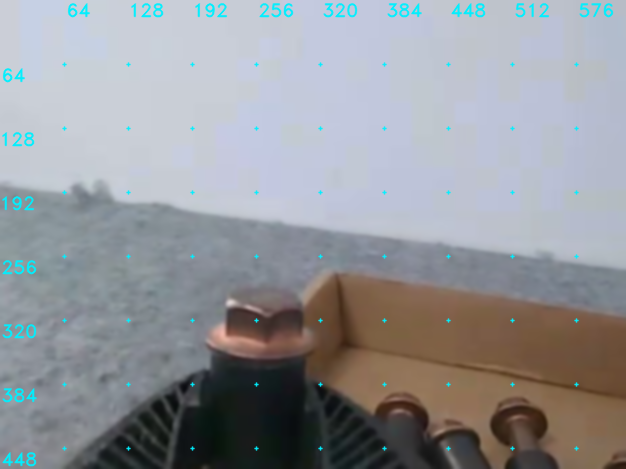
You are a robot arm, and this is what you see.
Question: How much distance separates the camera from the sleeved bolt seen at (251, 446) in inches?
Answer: It's 4.3 inches away.

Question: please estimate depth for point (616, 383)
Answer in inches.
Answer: The depth is 10.2 inches.

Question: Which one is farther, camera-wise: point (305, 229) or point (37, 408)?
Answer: Farther: point (305, 229)

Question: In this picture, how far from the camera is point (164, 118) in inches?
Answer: Approximately 18.4 inches.

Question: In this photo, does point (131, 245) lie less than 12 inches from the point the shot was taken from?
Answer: No.

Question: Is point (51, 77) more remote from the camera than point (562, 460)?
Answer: Yes.

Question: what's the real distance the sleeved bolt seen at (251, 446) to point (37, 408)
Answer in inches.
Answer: About 7.4 inches, straight-line.

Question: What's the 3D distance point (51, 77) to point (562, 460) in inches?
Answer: About 17.5 inches, straight-line.

